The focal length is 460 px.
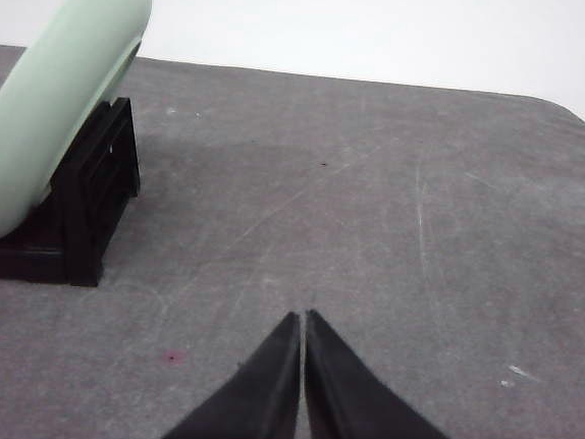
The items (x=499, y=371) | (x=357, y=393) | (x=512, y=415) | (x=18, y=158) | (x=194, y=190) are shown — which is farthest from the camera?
(x=194, y=190)

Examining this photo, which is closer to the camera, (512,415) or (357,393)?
(357,393)

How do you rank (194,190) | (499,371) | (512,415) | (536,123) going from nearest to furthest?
(512,415) < (499,371) < (194,190) < (536,123)

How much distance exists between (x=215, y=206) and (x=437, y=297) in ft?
0.603

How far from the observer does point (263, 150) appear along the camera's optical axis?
1.527 ft

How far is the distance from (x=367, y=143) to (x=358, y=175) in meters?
0.079

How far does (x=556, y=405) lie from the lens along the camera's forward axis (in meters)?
0.246

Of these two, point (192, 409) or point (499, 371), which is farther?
point (499, 371)

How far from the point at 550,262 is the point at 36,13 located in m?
0.703

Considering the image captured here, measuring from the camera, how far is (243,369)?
0.296 ft

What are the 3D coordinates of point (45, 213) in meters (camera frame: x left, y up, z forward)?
(0.151, 0.004, 0.287)

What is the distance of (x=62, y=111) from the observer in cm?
21.2

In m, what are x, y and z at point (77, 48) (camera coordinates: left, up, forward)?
(0.095, 0.076, 0.207)

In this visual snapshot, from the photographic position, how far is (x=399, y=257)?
1.117ft

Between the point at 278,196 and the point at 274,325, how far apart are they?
0.147 metres

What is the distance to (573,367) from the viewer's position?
0.883 ft

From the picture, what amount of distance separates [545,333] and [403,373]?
106mm

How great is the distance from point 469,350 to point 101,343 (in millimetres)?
209

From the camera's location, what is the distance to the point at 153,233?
13.26 inches

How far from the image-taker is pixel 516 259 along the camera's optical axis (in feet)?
1.156

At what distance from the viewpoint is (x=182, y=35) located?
2.159 ft

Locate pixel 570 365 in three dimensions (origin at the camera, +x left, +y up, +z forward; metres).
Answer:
(-0.163, -0.086, 0.270)

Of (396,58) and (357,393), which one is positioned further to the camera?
(396,58)
